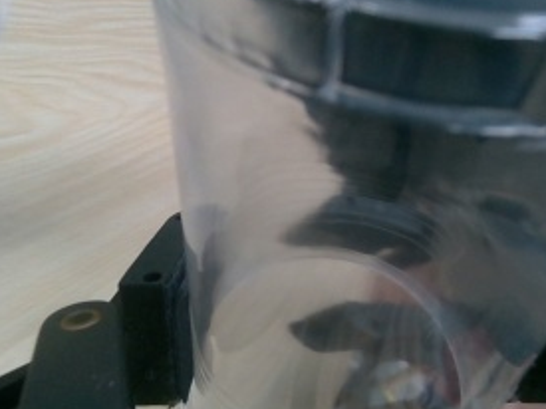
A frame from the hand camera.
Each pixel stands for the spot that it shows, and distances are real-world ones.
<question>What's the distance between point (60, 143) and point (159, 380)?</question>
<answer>18.7 centimetres</answer>
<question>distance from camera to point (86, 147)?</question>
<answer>23.7 centimetres</answer>
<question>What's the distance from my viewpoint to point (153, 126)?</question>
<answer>28.8 centimetres</answer>
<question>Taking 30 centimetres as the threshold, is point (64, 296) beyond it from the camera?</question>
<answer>no</answer>
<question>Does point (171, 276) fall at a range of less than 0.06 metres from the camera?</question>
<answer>no</answer>
